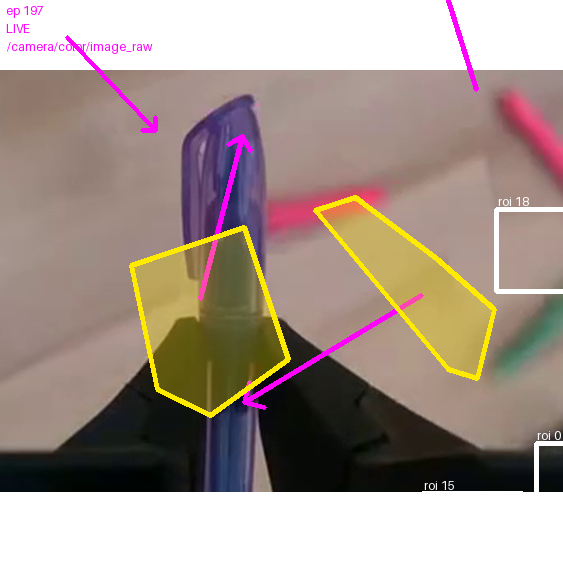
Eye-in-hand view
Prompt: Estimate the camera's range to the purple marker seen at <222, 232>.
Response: 93 millimeters

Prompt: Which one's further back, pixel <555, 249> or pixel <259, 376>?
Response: Pixel <555, 249>

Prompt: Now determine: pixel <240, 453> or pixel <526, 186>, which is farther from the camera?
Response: Pixel <526, 186>

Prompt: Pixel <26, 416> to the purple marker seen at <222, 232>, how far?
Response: 199 millimeters

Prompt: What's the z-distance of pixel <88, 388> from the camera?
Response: 251 millimeters

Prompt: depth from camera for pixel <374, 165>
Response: 277 millimeters

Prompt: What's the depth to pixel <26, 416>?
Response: 242 millimeters

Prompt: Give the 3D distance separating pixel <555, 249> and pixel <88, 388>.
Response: 273 millimeters

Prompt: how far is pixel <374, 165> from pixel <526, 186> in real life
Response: 98 millimeters

